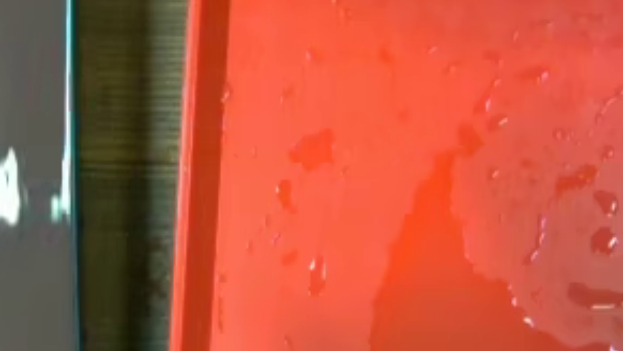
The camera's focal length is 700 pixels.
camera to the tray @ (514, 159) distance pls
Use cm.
Approximately 25.4 centimeters.
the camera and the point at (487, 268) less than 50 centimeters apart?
yes
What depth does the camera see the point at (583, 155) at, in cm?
Close to 25.6 centimeters.
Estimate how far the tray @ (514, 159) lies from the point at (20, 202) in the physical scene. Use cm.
About 17.3 centimeters apart.
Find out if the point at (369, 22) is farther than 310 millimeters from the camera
no
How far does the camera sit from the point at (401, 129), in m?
Depth: 0.249 meters.
